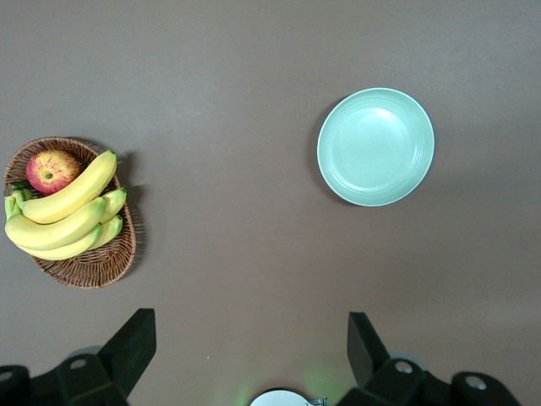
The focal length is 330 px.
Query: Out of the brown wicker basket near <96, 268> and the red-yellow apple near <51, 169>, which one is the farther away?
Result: the brown wicker basket
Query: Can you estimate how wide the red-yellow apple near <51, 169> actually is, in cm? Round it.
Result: It measures about 7 cm.
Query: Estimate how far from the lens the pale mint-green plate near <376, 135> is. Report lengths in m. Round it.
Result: About 0.57 m.
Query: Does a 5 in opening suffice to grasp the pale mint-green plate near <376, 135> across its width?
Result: No.
